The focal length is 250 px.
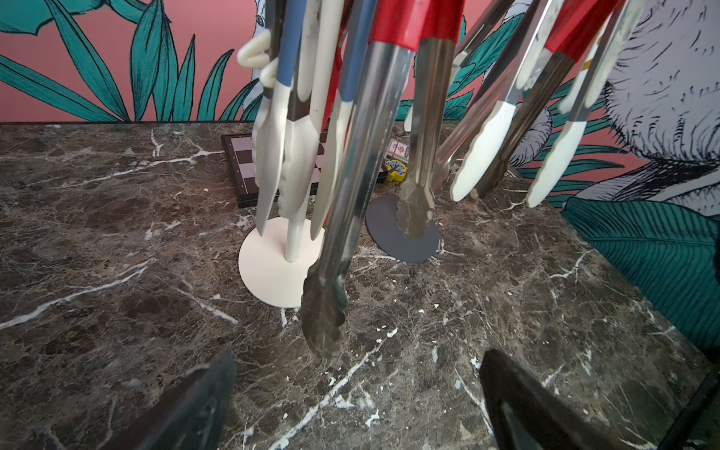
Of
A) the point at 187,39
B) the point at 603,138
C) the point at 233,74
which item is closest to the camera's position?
the point at 187,39

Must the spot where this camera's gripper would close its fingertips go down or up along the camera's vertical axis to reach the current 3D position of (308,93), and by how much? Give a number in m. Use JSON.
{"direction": "up", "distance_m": 0.123}

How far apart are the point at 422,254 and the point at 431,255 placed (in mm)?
18

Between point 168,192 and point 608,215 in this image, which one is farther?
point 608,215

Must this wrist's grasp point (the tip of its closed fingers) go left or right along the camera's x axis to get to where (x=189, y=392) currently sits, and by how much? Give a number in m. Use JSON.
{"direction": "left", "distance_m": 0.047}

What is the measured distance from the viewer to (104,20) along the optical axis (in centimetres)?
37.2

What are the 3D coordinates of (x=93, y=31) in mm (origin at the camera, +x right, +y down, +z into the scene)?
(-390, -262, 376)

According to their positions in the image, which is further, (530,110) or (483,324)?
(483,324)

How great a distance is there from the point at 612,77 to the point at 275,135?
0.804 meters

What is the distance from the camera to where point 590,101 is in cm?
22.7

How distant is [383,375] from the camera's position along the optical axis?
0.306 metres

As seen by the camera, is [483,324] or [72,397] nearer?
[72,397]

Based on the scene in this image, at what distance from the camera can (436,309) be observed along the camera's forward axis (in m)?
0.378

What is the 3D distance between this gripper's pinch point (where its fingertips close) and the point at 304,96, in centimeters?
13.7

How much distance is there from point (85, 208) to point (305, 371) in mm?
355

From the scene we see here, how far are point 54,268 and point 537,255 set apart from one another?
0.747 m

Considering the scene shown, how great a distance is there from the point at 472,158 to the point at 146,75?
0.546 m

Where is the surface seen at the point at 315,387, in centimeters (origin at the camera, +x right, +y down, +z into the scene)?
(-4.3, 17.7, 28.1)

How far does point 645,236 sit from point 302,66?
31.51 inches

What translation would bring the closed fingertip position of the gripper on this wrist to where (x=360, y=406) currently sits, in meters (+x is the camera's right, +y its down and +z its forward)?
(0.007, 0.147, 0.186)

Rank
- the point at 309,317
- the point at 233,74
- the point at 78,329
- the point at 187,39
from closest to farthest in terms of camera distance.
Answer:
the point at 309,317 → the point at 78,329 → the point at 187,39 → the point at 233,74

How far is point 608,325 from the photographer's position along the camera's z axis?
442mm

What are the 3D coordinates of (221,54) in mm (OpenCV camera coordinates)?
(-244, -281, 463)

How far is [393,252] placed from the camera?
0.420 meters

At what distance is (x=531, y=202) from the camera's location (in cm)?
28.7

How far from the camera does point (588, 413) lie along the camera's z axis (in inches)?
13.36

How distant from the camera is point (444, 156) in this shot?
0.266 m
